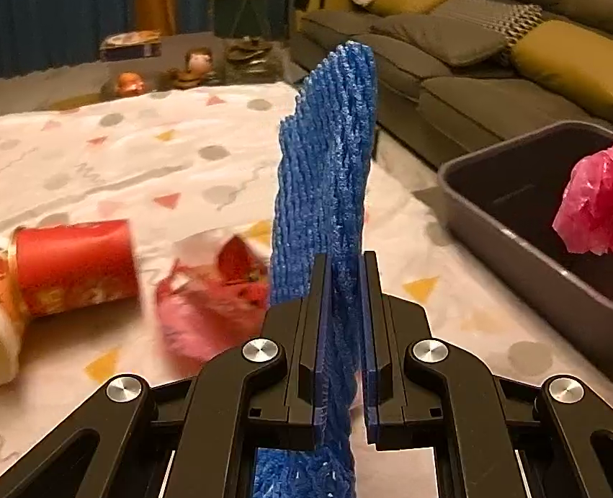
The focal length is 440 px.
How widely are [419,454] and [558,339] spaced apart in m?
0.13

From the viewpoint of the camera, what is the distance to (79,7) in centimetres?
248.4

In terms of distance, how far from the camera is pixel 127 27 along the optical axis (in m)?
2.72

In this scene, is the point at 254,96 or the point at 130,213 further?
the point at 254,96

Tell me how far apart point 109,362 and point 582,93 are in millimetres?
1682

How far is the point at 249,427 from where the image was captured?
2.77 inches

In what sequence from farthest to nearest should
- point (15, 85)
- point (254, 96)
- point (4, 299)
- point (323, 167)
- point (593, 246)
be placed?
point (15, 85), point (254, 96), point (4, 299), point (593, 246), point (323, 167)

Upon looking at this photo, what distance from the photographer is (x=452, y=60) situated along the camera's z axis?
1584mm

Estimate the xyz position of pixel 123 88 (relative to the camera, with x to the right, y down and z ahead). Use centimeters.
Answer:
(-52.3, -42.4, 109.5)

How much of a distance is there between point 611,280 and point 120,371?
497 mm

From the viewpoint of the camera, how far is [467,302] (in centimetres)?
29.9

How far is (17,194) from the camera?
14.87 inches

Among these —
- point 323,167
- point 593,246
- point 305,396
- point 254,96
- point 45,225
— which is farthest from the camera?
point 254,96

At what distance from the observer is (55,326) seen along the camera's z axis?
0.867 feet

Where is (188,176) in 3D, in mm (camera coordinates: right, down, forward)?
(-117, -68, 417)

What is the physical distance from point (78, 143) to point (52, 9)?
2912 mm

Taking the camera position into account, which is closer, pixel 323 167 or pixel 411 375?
pixel 411 375

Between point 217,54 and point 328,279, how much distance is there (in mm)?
1360

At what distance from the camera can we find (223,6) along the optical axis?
1213mm

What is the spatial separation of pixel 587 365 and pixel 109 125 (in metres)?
0.56

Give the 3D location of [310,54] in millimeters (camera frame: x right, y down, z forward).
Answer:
(14, -1155, 2443)

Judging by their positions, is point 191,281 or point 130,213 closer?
point 191,281

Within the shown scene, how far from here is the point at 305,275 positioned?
127mm
